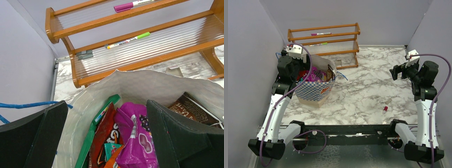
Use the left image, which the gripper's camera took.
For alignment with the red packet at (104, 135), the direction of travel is left.
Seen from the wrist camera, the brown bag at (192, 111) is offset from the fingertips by seventeen centimetres right.
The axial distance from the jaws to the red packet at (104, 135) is three centimetres.
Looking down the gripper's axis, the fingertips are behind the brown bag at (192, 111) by six centimetres.
